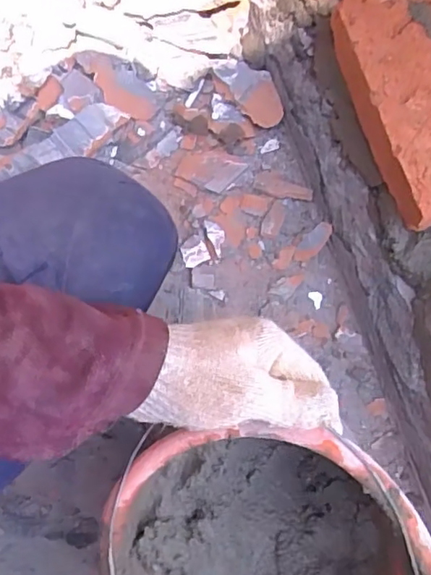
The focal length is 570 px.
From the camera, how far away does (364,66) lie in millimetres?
450

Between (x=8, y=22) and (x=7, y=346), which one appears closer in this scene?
(x=7, y=346)

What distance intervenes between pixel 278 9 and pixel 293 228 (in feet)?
0.702

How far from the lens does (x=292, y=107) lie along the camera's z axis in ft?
1.899

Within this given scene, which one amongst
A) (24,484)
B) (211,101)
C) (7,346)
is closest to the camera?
(7,346)

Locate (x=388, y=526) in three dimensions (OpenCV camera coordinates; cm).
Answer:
(13.8, 19.0, 45.1)

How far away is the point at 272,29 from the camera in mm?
583

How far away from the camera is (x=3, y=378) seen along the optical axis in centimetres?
29.0

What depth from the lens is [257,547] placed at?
0.471m

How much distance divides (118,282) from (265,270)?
0.260 m

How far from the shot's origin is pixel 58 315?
30.4 cm

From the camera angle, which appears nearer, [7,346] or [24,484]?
[7,346]

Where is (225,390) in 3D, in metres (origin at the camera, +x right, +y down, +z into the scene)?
(0.006, 0.056, 0.310)

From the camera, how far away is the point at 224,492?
1.479 feet

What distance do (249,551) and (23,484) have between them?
0.234 meters

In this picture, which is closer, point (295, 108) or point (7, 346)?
point (7, 346)

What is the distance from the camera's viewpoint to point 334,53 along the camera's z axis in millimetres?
501

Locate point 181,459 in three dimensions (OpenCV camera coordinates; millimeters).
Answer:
(-25, 126, 415)

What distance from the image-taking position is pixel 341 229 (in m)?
0.563

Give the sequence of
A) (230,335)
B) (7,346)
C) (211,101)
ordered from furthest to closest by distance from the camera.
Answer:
(211,101)
(230,335)
(7,346)

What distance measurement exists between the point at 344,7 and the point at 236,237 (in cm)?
23.3

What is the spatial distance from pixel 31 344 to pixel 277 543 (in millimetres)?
293

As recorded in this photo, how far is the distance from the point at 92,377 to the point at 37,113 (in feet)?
1.329
